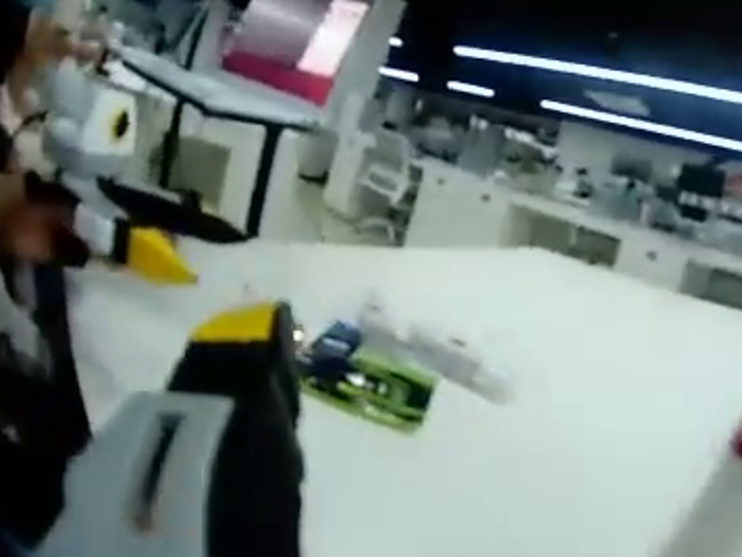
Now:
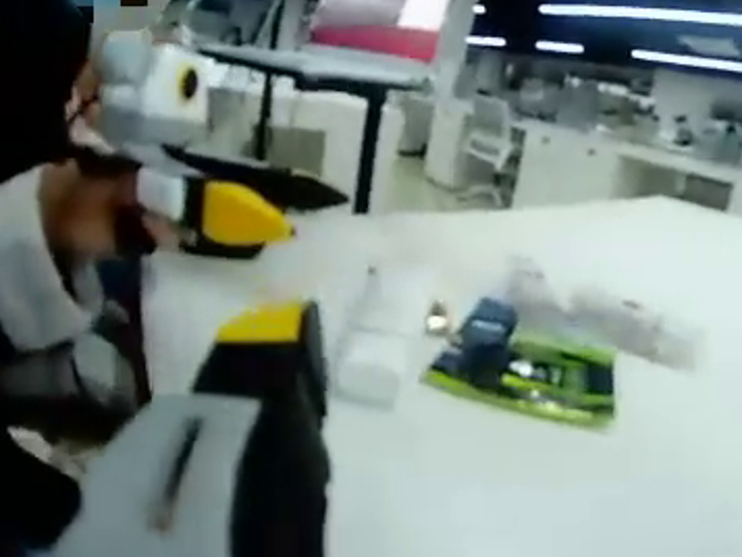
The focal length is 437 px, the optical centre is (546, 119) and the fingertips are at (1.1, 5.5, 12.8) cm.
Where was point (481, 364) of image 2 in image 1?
[323, 372]
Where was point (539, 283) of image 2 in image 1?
[379, 315]
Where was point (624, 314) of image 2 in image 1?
[450, 349]
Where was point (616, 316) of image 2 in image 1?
[443, 350]
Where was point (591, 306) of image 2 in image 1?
[423, 338]
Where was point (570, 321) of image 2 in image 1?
[404, 348]
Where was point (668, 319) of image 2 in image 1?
[489, 357]
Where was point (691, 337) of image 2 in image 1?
[508, 375]
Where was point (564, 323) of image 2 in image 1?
[399, 349]
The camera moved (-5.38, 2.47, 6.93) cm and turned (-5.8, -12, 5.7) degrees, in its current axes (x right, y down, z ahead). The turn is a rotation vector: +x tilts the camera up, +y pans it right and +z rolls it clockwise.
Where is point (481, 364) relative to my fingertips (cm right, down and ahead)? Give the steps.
In image 1: (323, 372)
Lens distortion: too large to triangulate
Depth ≈ 25.2 cm
Right of the camera ≈ -4.3 cm
Down from the camera ≈ 16.2 cm
Offset = (right, down, depth) − fingertips = (-4.3, 16.2, 25.2) − (1.1, 5.5, 12.8) = (-5.4, 10.7, 12.4) cm
Would the fingertips close on that exact spot? no
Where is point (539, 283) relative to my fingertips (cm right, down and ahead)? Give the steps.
In image 1: (379, 315)
Lens distortion: too large to triangulate
Depth ≈ 34.8 cm
Right of the camera ≈ -0.6 cm
Down from the camera ≈ 13.8 cm
Offset = (right, down, depth) − fingertips = (-0.6, 13.8, 34.8) − (1.1, 5.5, 12.8) = (-1.7, 8.3, 22.0) cm
Would the fingertips close on that exact spot? no
